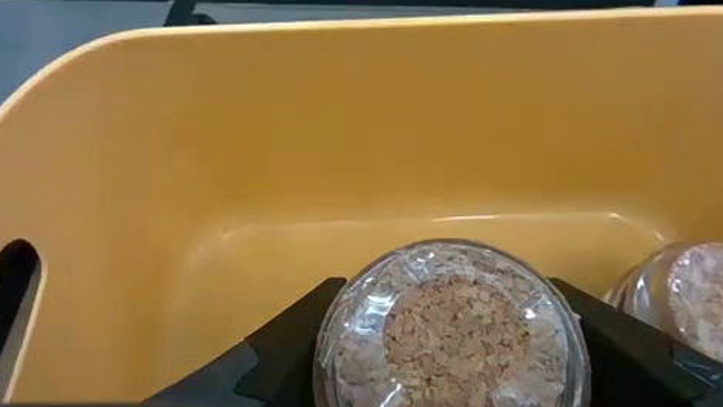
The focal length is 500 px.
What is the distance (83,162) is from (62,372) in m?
0.054

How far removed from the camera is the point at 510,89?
13.4cm

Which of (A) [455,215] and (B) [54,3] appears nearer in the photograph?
(A) [455,215]

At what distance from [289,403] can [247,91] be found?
9.5 centimetres

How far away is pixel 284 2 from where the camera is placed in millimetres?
1531

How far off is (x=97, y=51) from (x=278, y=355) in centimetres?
9.4

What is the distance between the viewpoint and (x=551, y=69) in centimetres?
12.9

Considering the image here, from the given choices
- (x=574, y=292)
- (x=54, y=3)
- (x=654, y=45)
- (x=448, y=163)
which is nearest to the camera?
(x=574, y=292)

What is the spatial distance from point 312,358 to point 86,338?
96 millimetres

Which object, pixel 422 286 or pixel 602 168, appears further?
pixel 602 168

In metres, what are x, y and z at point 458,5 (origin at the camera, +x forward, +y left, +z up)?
(1.459, -0.288, 0.586)

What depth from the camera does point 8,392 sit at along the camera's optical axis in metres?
0.118

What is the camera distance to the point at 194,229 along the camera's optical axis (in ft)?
0.573

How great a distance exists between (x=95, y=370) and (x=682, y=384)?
14.3cm

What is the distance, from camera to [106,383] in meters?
0.146

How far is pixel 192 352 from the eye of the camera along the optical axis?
165mm

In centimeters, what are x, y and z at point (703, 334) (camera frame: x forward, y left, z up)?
(10.0, -7.4, -2.8)

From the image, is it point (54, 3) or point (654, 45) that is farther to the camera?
point (54, 3)

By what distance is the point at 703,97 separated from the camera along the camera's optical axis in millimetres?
130

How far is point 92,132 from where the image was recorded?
0.133 meters

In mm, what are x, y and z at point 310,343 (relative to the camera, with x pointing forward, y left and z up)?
(75, 7, -21)

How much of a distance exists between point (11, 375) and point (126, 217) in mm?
50

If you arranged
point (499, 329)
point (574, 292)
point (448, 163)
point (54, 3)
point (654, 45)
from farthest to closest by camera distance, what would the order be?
point (54, 3)
point (448, 163)
point (654, 45)
point (574, 292)
point (499, 329)
